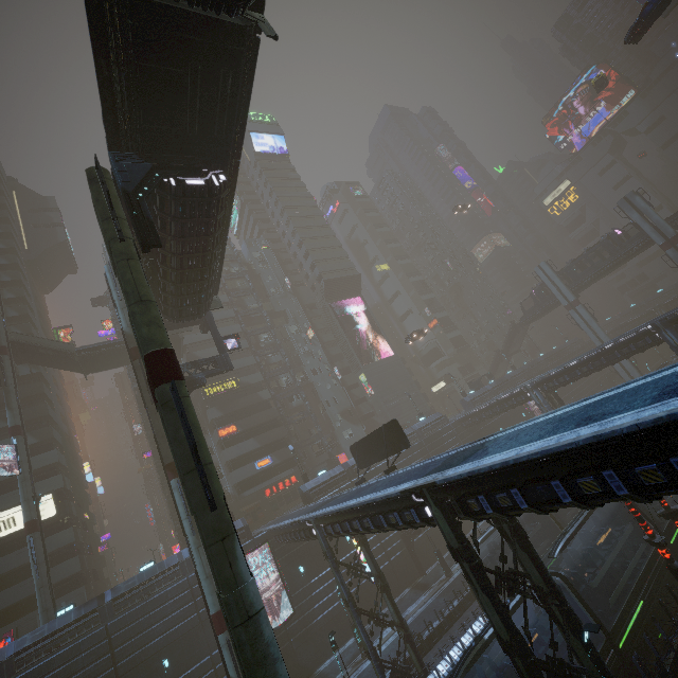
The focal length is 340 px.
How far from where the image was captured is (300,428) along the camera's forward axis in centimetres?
5481

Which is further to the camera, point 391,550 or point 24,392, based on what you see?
point 24,392

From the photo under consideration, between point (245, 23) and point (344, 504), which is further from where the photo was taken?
point (344, 504)

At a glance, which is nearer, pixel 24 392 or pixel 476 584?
pixel 476 584

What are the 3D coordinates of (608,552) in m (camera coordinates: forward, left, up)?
(18.80, -14.95, -11.84)

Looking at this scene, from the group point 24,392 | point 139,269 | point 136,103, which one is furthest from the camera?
point 24,392

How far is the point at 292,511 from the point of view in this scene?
128 ft

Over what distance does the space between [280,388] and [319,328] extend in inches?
627

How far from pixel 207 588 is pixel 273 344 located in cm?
4167

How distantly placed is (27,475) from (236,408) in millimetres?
22237

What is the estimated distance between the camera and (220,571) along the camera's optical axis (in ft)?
26.3

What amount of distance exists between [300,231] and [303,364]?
2878cm

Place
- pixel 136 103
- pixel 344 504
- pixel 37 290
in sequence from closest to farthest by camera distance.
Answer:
pixel 136 103 < pixel 344 504 < pixel 37 290

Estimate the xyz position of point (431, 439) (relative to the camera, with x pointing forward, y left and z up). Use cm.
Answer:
(4638, -1268, -1370)

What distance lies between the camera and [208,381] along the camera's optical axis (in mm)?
48719

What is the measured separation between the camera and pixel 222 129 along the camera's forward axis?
1547 centimetres

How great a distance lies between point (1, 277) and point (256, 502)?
46910 millimetres

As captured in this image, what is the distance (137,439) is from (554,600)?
84667 millimetres

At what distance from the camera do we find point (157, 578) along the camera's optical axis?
29.0 meters

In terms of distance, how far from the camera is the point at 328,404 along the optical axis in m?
57.5

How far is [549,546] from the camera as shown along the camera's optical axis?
25281 millimetres

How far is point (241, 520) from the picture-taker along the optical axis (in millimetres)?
33875

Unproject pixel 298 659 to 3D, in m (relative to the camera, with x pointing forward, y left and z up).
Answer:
(29.64, 3.57, -28.02)
